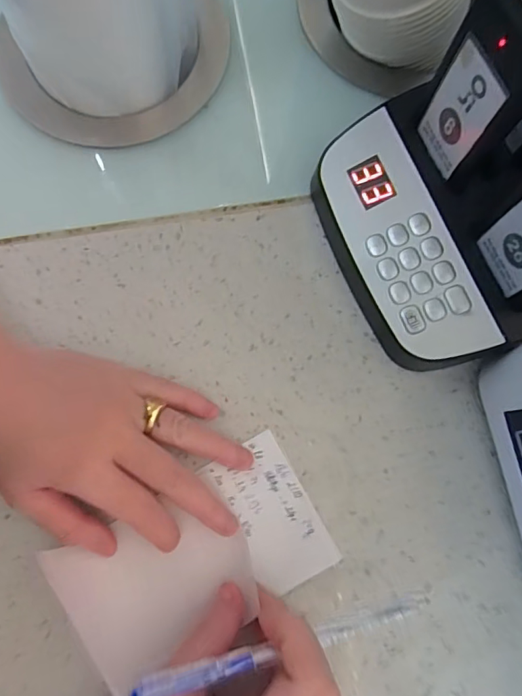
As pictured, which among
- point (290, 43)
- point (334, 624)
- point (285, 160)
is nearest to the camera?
point (334, 624)

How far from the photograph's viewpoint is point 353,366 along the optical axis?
0.952 feet

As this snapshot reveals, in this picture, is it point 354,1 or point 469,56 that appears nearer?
point 469,56

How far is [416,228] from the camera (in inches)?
10.75

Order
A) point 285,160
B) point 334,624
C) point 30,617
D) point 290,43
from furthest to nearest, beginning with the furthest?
point 285,160 > point 290,43 > point 30,617 > point 334,624

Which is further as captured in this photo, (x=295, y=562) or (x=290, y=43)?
(x=290, y=43)

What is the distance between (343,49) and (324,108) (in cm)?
4.2

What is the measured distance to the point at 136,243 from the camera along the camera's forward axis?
29.8 centimetres

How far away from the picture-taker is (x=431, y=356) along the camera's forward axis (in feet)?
0.879

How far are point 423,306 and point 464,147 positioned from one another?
0.079 m

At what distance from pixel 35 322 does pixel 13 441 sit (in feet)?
0.287

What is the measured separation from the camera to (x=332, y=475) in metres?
0.278

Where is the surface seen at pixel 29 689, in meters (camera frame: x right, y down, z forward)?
(-0.121, 0.178, 0.246)

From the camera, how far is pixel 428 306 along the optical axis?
26.9 centimetres

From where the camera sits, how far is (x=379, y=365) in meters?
0.290

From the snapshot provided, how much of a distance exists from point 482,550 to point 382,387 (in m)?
0.103

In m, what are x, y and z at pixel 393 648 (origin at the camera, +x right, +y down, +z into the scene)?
(0.068, 0.156, 0.257)

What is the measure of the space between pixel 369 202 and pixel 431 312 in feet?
0.229

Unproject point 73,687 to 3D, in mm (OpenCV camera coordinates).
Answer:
(-98, 177, 248)

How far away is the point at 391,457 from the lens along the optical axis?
28.2 cm

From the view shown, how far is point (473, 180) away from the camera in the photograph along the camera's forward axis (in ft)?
0.869

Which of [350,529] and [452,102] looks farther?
[350,529]

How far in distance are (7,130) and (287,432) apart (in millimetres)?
344
